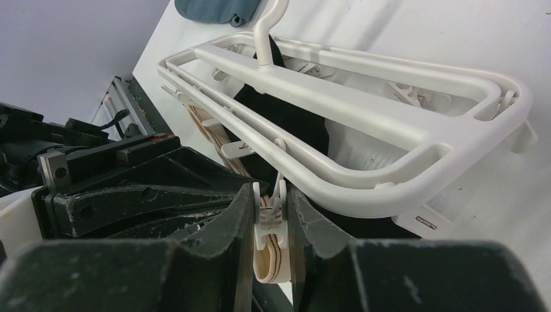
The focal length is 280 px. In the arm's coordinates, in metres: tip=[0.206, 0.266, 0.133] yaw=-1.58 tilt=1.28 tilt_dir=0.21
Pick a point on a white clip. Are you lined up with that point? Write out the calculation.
White clip: pixel (270, 220)
Where the gripper would land, going straight down: (358, 212)
Offset right in the image ≈ -0.001 m
Offset up in the image ≈ -0.017 m
Image right, in the arm's axes = (cos(yaw), sin(yaw)) = (cos(-1.58), sin(-1.58)) = (-0.009, -1.000)
Image up, in the arm's axes = (-sin(yaw), cos(yaw)) = (1.000, -0.009)
Move = offset right × image right + offset up × image up = -0.001 × (-0.009, -1.000) + (-0.017) × (1.000, -0.009) = (-0.017, 0.001) m
New position = tip + move = (0.206, 0.266) + (-0.017, 0.001) = (0.189, 0.267) m
Distance to move = √((-0.017)² + 0.001²) = 0.017 m
Lined up (within 0.02 m)? 0.017 < 0.02, so yes
